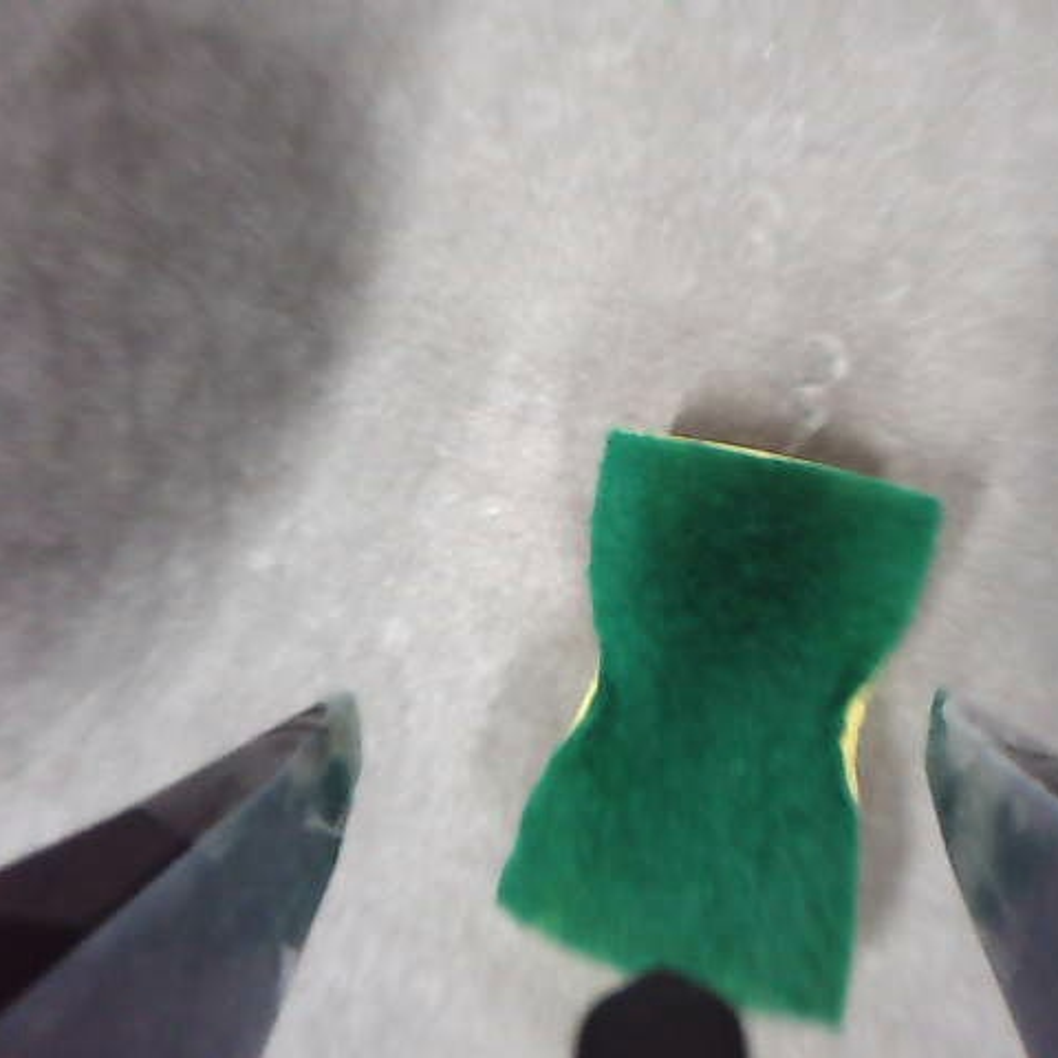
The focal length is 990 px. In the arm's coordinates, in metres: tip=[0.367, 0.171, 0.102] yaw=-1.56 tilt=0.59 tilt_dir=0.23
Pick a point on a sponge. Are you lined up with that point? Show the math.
Sponge: pixel (688, 838)
Where the gripper would land: (684, 723)
Error right in the image ≈ 0.001 m
Error up in the image ≈ -0.021 m
Image right, in the arm's axes = (cos(yaw), sin(yaw)) = (cos(-1.56), sin(-1.56)) = (0.011, -1.000)
Image up, in the arm's axes = (-sin(yaw), cos(yaw)) = (1.000, 0.011)
Move = error right * image right + error up * image up = 0.001 * (0.011, -1.000) + (-0.021) * (1.000, 0.011) = (-0.021, -0.001) m
Target = tip + move = (0.367, 0.171) + (-0.021, -0.001) = (0.346, 0.170) m
Length of the move = sqrt((-0.021)^2 + (-0.001)^2) = 0.021 m
Lined up (within 0.02 m)? 0.021 >= 0.02, so no
